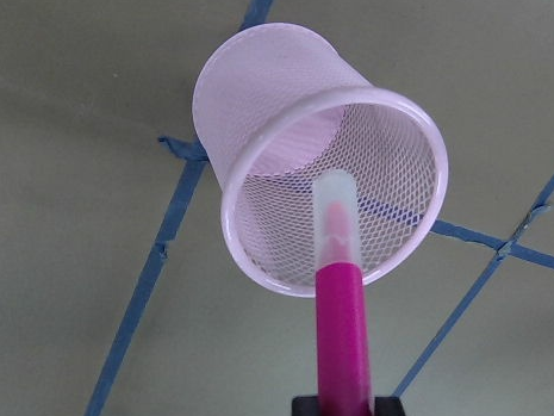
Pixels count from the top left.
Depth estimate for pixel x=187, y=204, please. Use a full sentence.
Relative to the camera, pixel x=187, y=204 sits at a depth of 306mm.
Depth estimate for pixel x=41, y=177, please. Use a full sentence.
Relative to the camera, pixel x=41, y=177 sits at a depth of 275mm.
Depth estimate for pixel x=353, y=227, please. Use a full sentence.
Relative to the camera, pixel x=353, y=227 sits at a depth of 184mm.
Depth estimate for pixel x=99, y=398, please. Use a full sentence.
Relative to the camera, pixel x=99, y=398 sits at a depth of 367mm.
